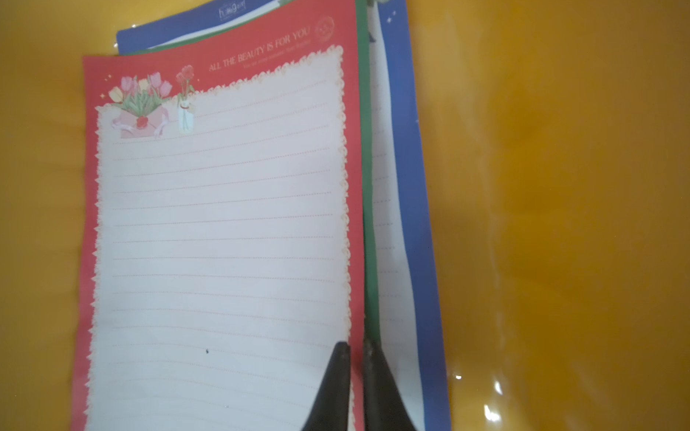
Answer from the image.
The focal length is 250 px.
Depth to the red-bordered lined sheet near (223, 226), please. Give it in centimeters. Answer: The depth is 12.6 cm.
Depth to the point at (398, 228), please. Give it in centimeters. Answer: The depth is 9.9 cm.
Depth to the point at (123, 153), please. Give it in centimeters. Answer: The depth is 14.3 cm.
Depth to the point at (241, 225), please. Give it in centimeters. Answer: The depth is 12.2 cm.
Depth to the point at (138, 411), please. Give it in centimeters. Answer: The depth is 13.5 cm.
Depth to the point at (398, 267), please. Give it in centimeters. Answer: The depth is 10.0 cm.
